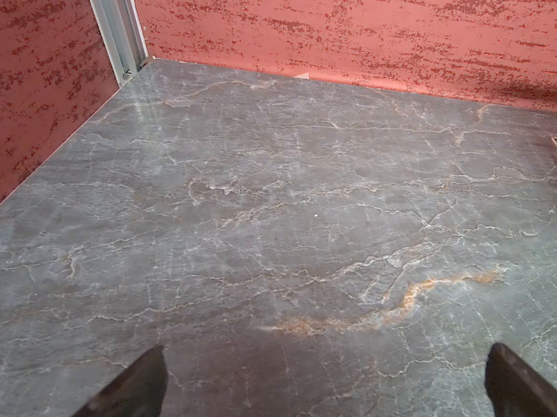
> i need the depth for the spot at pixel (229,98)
approximately 37.3 cm
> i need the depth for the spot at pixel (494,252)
approximately 23.2 cm
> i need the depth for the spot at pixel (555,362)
approximately 18.2 cm
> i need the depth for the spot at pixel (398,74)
approximately 40.8 cm
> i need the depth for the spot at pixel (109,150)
approximately 31.5 cm
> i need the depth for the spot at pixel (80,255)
approximately 24.3 cm
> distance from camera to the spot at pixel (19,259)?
approximately 24.3 cm
